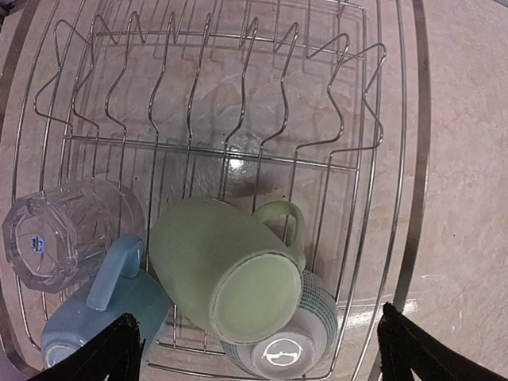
Input: Turn the image a quarter turn anticlockwise: which of the small white cup @ (294, 345) or the light green mug @ (227, 270) is then nearer the right-hand edge?
Output: the small white cup
Input: If you spun the picture half a turn, which of the small white cup @ (294, 345) or the light green mug @ (227, 270) would sit higher in the frame?
Output: the small white cup
Input: If the light blue cup @ (103, 305) tows the small white cup @ (294, 345) behind it, which way is the pair heading in the image, right or left?
Output: left
Input: If a robot that mixes up left and right were told to grab the one on the left in this view, which of the small white cup @ (294, 345) or the light blue cup @ (103, 305) would it grab?
Output: the small white cup
